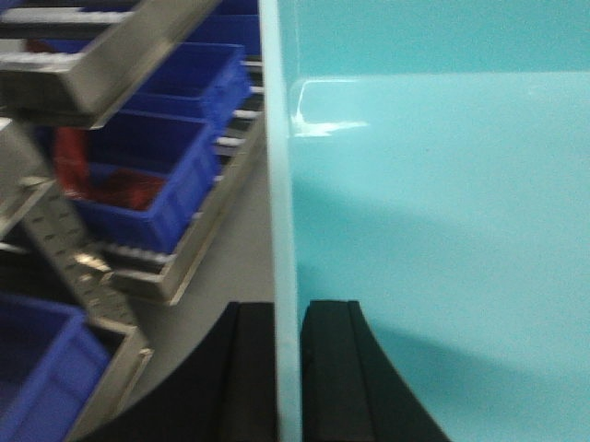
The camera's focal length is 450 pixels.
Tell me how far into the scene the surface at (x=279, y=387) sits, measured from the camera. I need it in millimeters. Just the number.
81

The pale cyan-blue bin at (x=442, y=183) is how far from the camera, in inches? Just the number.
8.1

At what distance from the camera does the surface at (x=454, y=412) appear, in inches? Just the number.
7.1

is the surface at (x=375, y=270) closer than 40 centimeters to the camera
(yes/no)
Yes.

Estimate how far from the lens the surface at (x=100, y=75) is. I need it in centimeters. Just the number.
67.4

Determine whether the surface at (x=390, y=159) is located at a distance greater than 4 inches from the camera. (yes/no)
Yes.

